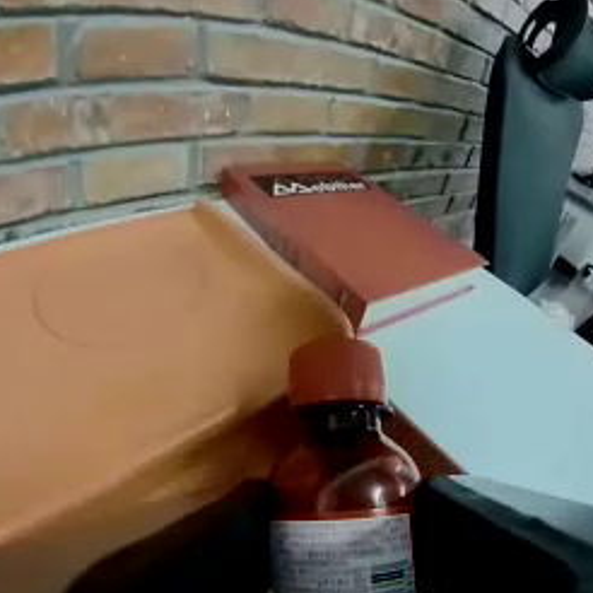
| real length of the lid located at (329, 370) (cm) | 2.6 |
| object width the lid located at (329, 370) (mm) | 18 |
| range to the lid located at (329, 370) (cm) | 9.9 |
